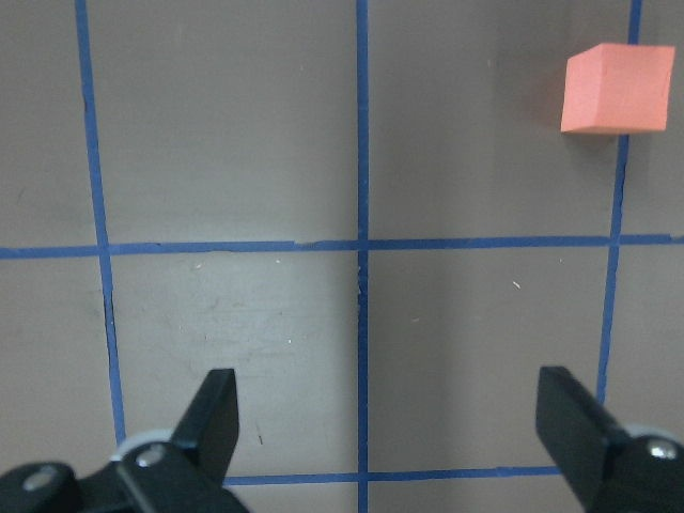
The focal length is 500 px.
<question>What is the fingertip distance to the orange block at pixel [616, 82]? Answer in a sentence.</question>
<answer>Distance is 35.2 cm.</answer>
